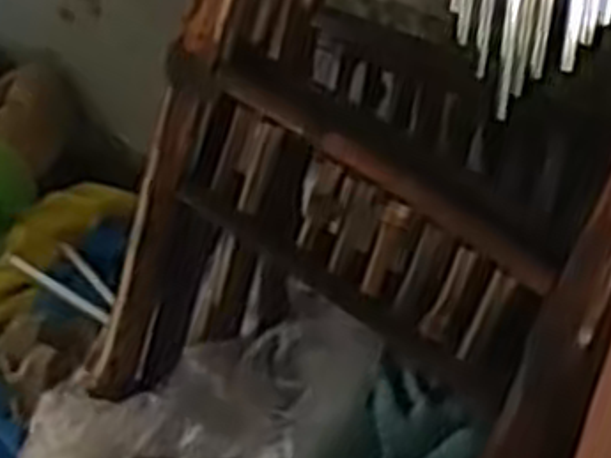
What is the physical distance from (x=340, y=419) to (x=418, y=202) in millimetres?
167

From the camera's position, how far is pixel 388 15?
905mm

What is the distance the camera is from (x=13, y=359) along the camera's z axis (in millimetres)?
912

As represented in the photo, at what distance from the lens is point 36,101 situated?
3.634 feet

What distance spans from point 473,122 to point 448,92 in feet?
0.076

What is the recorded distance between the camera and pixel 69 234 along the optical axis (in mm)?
1047

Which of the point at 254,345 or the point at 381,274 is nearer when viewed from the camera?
the point at 381,274

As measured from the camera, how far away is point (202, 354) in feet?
2.798

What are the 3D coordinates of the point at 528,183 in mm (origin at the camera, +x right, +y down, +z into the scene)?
(127, -26, 750)

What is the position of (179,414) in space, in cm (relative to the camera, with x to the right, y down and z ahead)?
(-7.8, 11.5, 79.8)

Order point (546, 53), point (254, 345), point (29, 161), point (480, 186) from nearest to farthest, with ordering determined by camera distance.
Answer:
point (546, 53), point (480, 186), point (254, 345), point (29, 161)

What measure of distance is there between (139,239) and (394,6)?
245 millimetres

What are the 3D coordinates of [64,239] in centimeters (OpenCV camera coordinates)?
(-19.5, 0.9, 104.6)

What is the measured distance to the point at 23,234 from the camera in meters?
1.038

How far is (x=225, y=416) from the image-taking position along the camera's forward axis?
2.607 feet

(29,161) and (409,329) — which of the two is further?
(29,161)

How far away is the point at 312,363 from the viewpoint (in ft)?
2.695

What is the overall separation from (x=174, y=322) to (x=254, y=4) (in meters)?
0.224

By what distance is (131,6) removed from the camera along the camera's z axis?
1062mm

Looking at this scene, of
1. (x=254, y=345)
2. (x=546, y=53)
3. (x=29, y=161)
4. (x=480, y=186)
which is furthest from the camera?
(x=29, y=161)

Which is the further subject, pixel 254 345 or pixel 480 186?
pixel 254 345

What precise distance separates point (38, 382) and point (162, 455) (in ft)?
0.536

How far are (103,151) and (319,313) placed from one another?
0.329 metres
